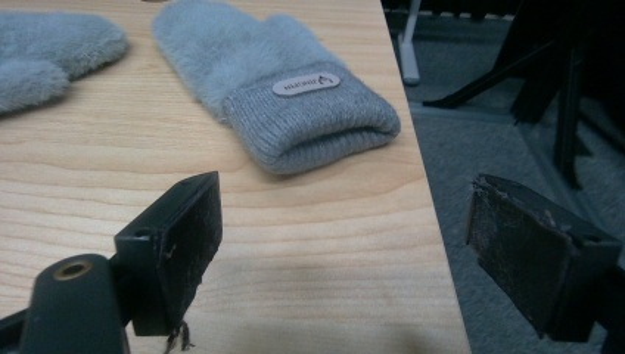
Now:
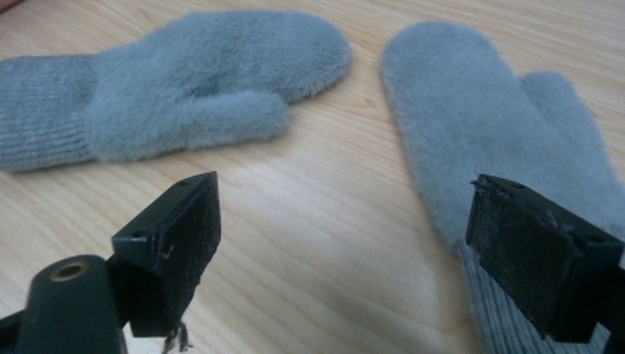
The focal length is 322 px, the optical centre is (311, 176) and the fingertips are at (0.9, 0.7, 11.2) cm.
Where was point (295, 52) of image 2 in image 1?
[62, 32]
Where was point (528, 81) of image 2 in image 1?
[267, 21]
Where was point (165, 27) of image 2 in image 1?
out of view
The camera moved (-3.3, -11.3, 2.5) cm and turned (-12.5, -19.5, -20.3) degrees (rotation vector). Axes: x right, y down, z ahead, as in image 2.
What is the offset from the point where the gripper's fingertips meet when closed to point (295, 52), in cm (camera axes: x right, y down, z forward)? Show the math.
In image 1: (62, 32)
Lens distortion: small
Corrected for the turn = (62, 32) rotated by (12.5, 19.5, 20.3) degrees = (253, -91)
Parallax in y = -91 - 52 = -143 px
Pixels from centre = -91 - 176 = -267 px
Depth = (focal length * move down - pixels from centre * move ahead) / parallax = (322 * (-11.3) - (-267) * 2.5) / (-143) = (-3638.6 - (-667.5)) / (-143) = -2971.1 / (-143) = 20.8 cm
Right of the camera = (x - centre x) * depth / focal length = (295 - 311) * 20.8 / 322 = -1.0 cm
Down from the camera = (y - centre y) * depth / focal length = (52 - 176) * 20.8 / 322 = -8.0 cm
Offset = (right, down, depth) - fingertips = (-1.0, -8.0, 20.8) - (0.9, 0.7, 11.2) = (-1.9, -8.7, 9.6) cm
If I closed now, would that point be between the fingertips? no
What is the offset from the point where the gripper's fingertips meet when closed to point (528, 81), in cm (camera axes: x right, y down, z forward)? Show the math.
In image 1: (267, 21)
Lens distortion: small
Corrected for the turn = (267, 21) rotated by (12.5, 19.5, 20.3) degrees = (461, -72)
Parallax in y = -72 - 81 = -153 px
Pixels from centre = -72 - 176 = -248 px
Depth = (focal length * move down - pixels from centre * move ahead) / parallax = (322 * (-11.3) - (-248) * 2.5) / (-153) = (-3638.6 - (-620)) / (-153) = -3018.6 / (-153) = 19.7 cm
Right of the camera ~ 13.4 cm
Down from the camera ~ -5.9 cm
Offset = (right, down, depth) - fingertips = (13.4, -5.9, 19.7) - (0.9, 0.7, 11.2) = (12.5, -6.6, 8.5) cm
If I closed now, would that point be between the fingertips? no
